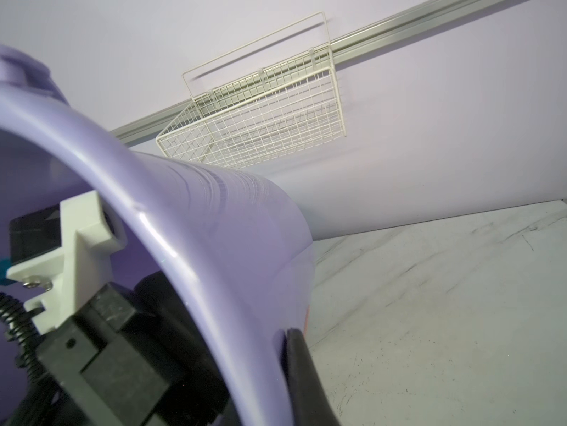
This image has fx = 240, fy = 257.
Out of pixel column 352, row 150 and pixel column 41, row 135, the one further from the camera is pixel column 352, row 150.
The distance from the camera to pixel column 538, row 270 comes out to 0.420 m.
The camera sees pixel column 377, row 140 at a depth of 0.491 m.
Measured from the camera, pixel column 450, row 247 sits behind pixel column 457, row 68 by 0.093 m.
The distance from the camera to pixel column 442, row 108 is 0.447 m.
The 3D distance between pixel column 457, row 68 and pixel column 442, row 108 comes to 0.062 m.
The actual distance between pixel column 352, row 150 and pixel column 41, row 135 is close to 0.508 m.
